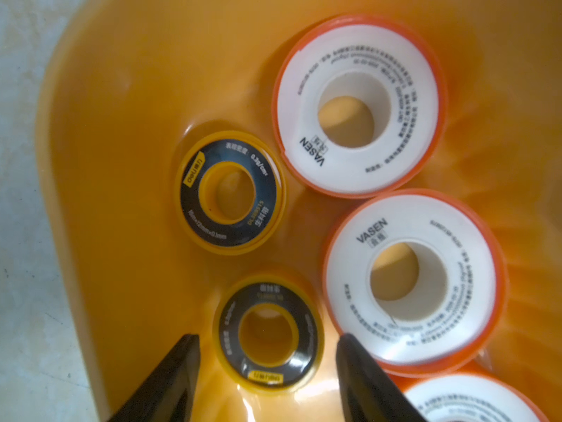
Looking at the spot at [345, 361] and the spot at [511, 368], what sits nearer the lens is the spot at [345, 361].
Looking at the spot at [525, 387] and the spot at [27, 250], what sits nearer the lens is the spot at [525, 387].
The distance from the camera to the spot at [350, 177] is 0.100 meters.
